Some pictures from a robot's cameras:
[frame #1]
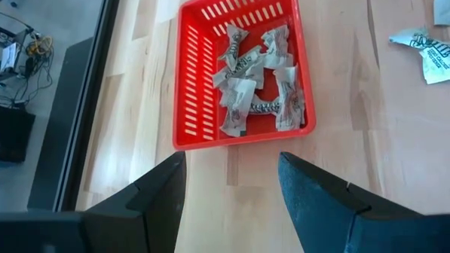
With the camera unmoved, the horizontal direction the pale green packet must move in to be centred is left.
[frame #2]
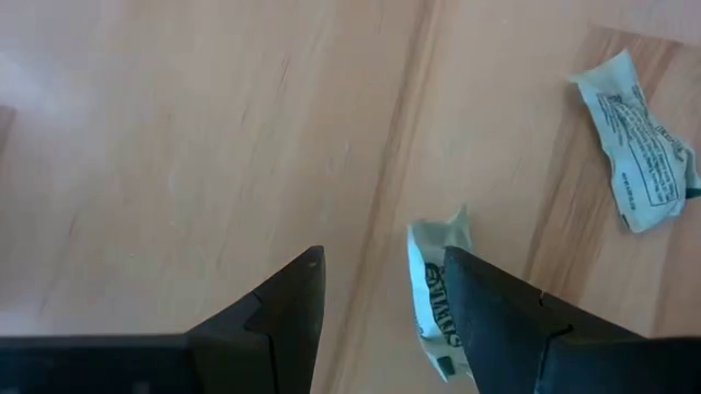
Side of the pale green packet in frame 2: right.
